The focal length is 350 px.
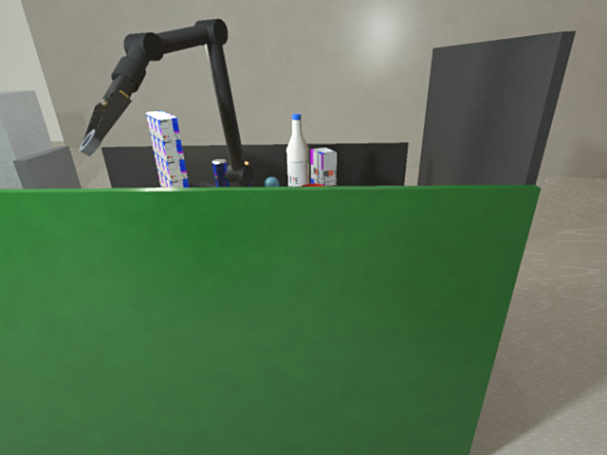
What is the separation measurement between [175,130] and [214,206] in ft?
1.672

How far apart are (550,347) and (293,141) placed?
4.301 ft

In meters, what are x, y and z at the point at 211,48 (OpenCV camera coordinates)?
(-0.254, -0.497, 0.985)

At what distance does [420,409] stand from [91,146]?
982 millimetres

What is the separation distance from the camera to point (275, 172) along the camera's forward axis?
1737 mm

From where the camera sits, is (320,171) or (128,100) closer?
(128,100)

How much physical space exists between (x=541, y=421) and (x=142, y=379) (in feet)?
4.015

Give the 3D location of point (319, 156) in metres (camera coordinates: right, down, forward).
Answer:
(0.056, -0.255, 1.279)

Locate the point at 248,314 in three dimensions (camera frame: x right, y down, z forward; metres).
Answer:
(-0.124, 0.197, 0.806)

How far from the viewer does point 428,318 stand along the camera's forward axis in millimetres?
788

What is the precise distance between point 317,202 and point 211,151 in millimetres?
1172

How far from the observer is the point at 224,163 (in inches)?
51.80

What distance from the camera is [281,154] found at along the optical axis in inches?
66.85

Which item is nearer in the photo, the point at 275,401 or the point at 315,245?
the point at 315,245

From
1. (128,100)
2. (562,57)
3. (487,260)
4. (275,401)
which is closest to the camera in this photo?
(562,57)

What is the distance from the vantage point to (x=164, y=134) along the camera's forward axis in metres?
1.069

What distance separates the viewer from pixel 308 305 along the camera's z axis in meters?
0.788

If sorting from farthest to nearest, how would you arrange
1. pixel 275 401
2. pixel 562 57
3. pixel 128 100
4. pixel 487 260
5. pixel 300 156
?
pixel 300 156 > pixel 275 401 > pixel 128 100 > pixel 487 260 > pixel 562 57

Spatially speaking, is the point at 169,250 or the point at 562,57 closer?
the point at 562,57

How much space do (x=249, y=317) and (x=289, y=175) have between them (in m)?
0.601

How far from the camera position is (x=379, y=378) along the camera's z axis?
87.1 centimetres

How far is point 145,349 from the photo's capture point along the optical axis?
0.866 m

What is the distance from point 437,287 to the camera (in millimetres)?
753
